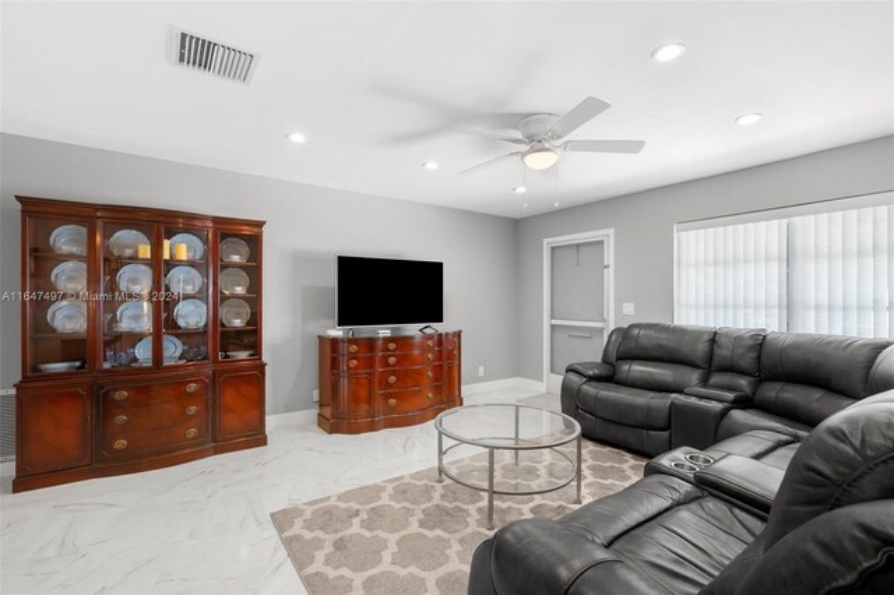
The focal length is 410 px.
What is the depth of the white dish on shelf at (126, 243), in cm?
318.8
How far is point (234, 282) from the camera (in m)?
3.656
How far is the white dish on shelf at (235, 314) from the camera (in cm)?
365.2
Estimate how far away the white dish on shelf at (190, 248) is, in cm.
343.8
